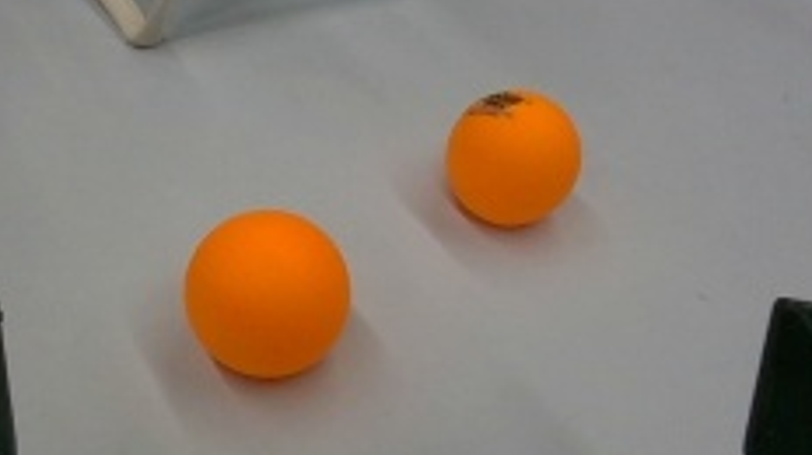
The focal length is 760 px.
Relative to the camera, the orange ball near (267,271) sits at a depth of 16.8 centimeters.
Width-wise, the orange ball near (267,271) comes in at 3.7 centimeters.
